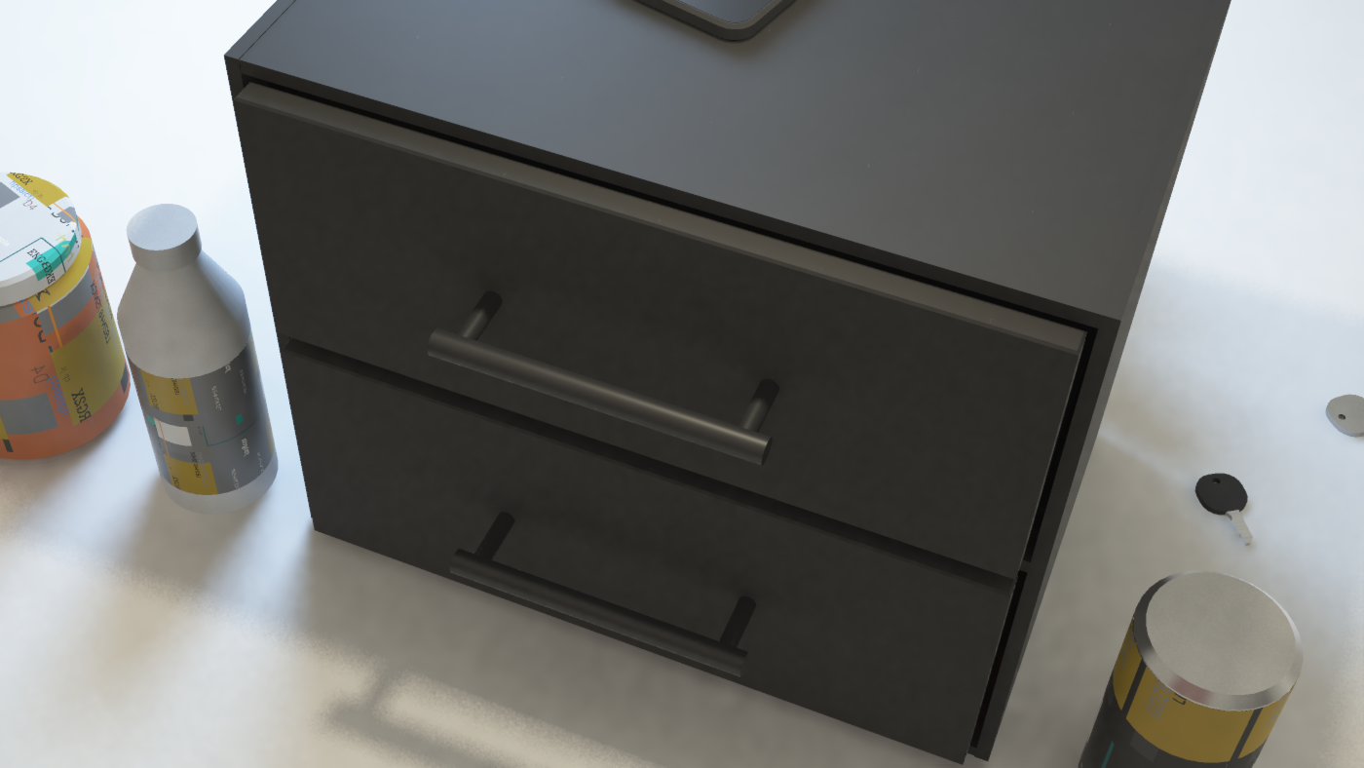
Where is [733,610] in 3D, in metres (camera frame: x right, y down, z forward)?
(0.022, 0.098, 0.778)

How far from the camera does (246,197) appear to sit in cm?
104.0

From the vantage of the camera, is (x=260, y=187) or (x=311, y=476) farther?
(x=311, y=476)

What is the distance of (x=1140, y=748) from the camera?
0.727m

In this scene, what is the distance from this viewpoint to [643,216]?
638 millimetres

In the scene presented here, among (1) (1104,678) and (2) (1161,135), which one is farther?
(1) (1104,678)

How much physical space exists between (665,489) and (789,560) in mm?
59

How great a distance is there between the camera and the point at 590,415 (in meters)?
0.723

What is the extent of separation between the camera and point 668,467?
737 mm

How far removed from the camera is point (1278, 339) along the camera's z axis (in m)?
0.989

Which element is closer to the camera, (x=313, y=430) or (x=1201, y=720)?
(x=1201, y=720)

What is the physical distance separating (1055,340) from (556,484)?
0.812 ft

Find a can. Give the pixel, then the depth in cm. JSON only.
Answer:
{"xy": [1196, 677], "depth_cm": 69.1}

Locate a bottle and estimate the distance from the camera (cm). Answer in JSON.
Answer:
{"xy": [195, 366], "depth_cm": 80.7}

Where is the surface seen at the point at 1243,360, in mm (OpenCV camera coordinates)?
(305, -13, 977)

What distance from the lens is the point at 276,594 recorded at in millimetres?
852

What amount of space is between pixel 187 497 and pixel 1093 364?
465mm

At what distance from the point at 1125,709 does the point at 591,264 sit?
28.2 cm

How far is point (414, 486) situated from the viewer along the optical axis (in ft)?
2.650
